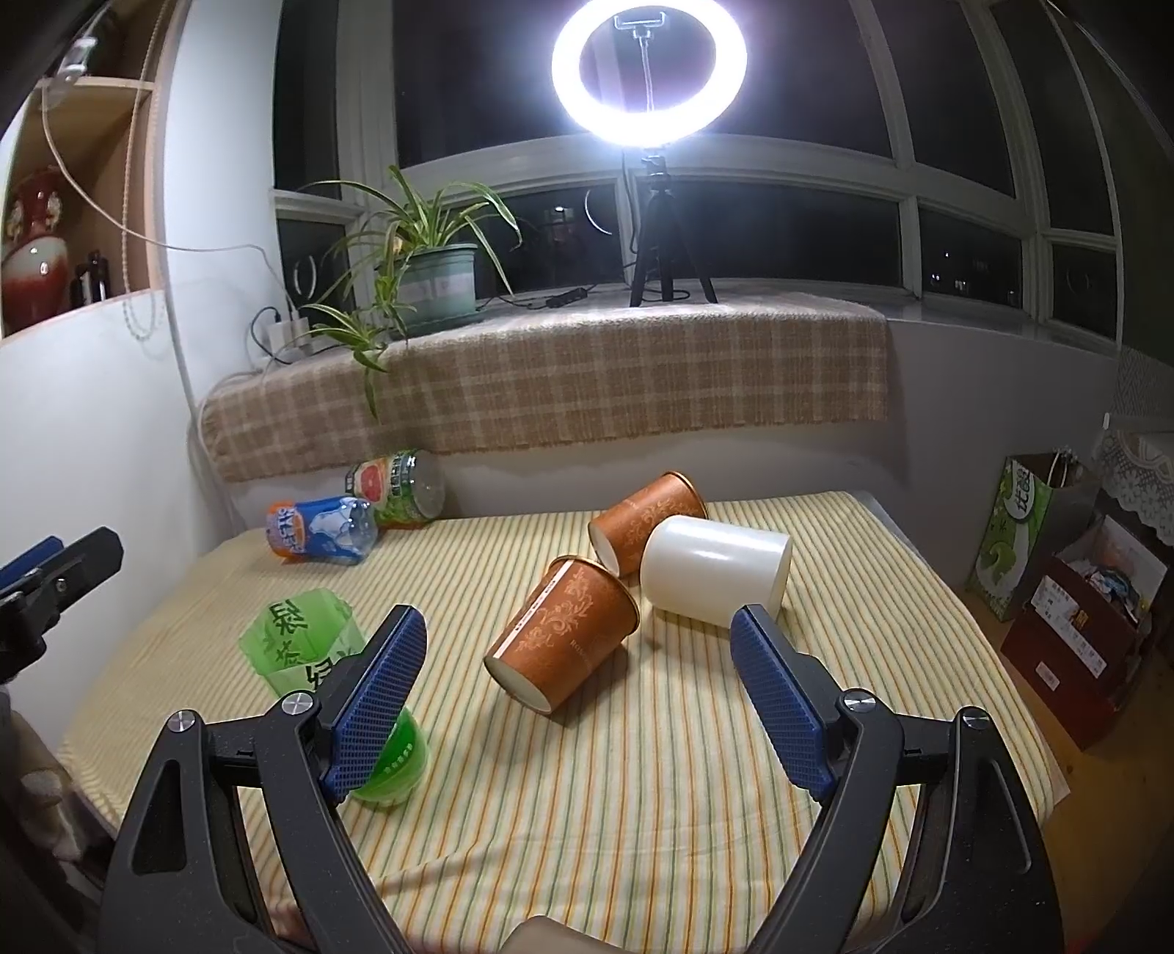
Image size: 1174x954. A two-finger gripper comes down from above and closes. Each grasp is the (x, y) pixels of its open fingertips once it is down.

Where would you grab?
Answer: [[513, 612], [617, 661]]

